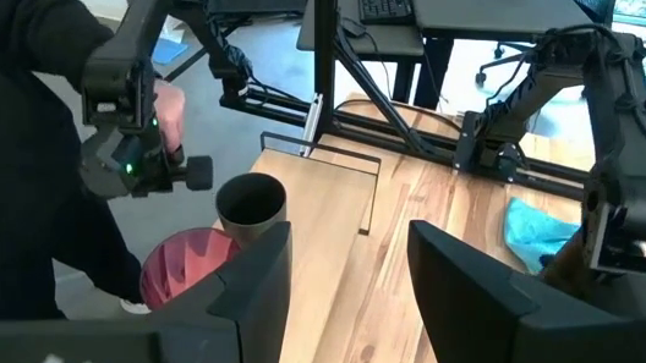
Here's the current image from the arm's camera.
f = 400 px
Input: I want to know how far the spot at pixel 263,324 is from the camera. In centimeters, please. Roughly is fine. Answer in a sentence.
Output: That's 7 centimeters.
Input: How far away from the viewer does the spot at pixel 422,40 sit? In centimeters, please. Roughly is fine. Tell me briefly.
Output: Around 115 centimeters.
Input: How far away from the viewer does the spot at pixel 185,65 sit? In centimeters, please. Roughly is fine. Answer in a sentence.
Output: That's 272 centimeters.
Input: What's the depth of the spot at pixel 217,111 in this frame? In centimeters, please. Roughly is fine. Tell me briefly.
Output: 239 centimeters from the camera.
Input: From this vantage point, how far off is the spot at pixel 230,14? In centimeters, please. Roughly is fine. Tell me briefly.
Output: Roughly 320 centimeters from the viewpoint.
Input: Find the depth of the spot at pixel 581,304. In centimeters, please. Roughly is fine. Tell me briefly.
Output: Estimated at 6 centimeters.
